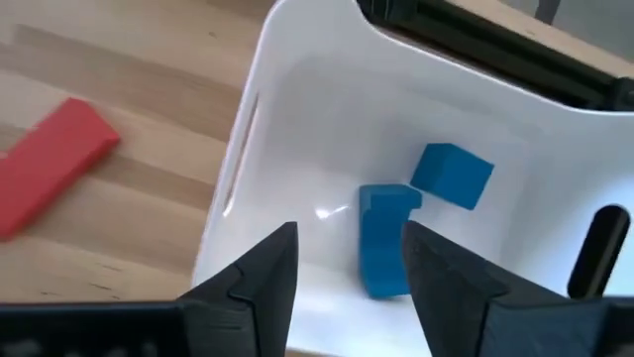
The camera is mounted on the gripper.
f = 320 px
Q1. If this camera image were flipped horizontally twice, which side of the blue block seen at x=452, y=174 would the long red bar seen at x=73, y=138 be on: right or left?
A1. left

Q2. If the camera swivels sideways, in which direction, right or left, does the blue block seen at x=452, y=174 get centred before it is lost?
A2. right

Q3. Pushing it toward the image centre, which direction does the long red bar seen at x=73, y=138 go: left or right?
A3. right

